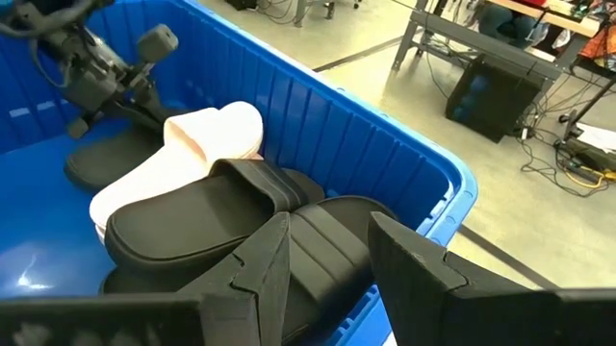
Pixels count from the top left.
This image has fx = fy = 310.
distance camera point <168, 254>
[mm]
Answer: 273
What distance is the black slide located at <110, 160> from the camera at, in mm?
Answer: 435
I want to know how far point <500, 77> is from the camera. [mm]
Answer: 2160
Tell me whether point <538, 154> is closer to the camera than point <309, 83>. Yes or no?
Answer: No
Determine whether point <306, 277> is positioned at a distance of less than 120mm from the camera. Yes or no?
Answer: No
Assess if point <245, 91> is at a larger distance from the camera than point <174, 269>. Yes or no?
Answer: Yes
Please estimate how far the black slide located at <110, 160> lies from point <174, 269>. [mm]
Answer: 248
